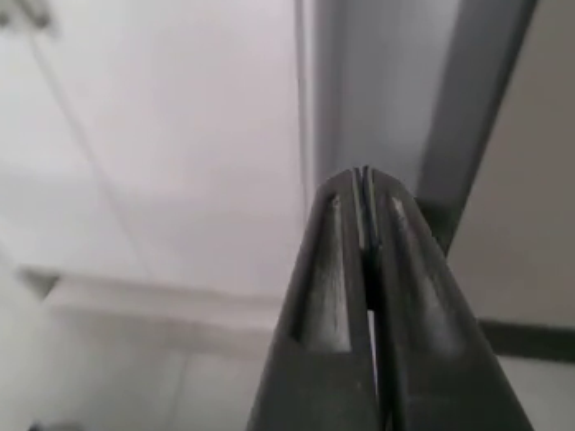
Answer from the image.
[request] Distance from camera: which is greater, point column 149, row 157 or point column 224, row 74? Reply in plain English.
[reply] When point column 149, row 157 and point column 224, row 74 are compared by camera distance, the farther is point column 149, row 157.
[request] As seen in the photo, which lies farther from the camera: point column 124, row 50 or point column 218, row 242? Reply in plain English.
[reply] From the camera's viewpoint, the farther of point column 124, row 50 and point column 218, row 242 is point column 218, row 242.
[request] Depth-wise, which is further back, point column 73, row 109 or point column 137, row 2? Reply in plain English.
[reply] Between point column 73, row 109 and point column 137, row 2, the one lying at greater depth is point column 73, row 109.
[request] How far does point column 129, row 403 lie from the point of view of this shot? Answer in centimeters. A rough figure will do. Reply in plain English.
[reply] Relative to the camera, point column 129, row 403 sits at a depth of 98 centimeters.
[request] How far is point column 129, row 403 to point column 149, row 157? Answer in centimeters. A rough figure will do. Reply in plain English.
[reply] The estimated distance from point column 149, row 157 to point column 129, row 403 is 48 centimeters.
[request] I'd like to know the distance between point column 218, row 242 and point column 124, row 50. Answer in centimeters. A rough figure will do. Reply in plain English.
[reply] The real-world distance between point column 218, row 242 and point column 124, row 50 is approximately 44 centimeters.
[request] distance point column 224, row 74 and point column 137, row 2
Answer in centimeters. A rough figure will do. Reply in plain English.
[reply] Measured in 3D, the distance from point column 224, row 74 to point column 137, row 2 is 12 centimeters.
